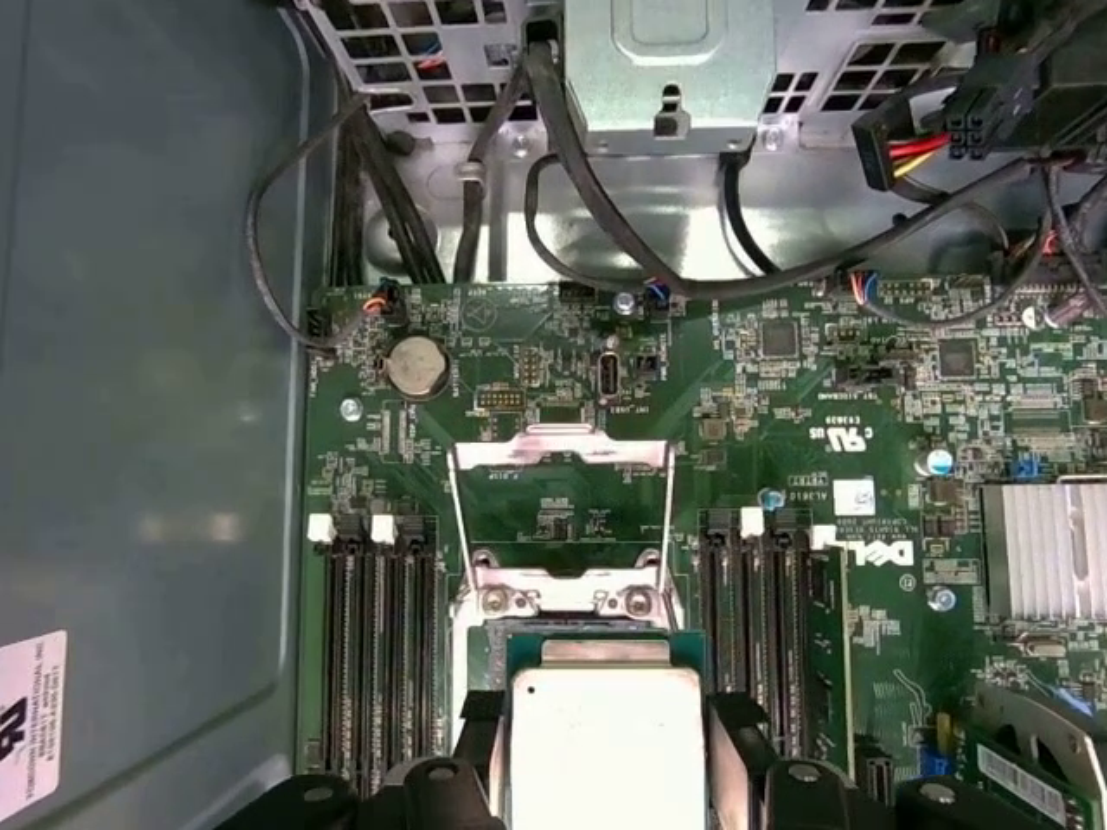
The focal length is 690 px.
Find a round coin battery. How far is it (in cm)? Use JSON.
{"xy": [412, 363], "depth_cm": 23.2}
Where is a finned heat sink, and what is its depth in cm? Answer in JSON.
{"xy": [1042, 554], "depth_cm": 20.8}
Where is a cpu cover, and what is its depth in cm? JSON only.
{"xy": [563, 443], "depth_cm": 22.7}
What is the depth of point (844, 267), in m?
0.224
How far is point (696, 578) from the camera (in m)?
0.223
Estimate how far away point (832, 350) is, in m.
0.229
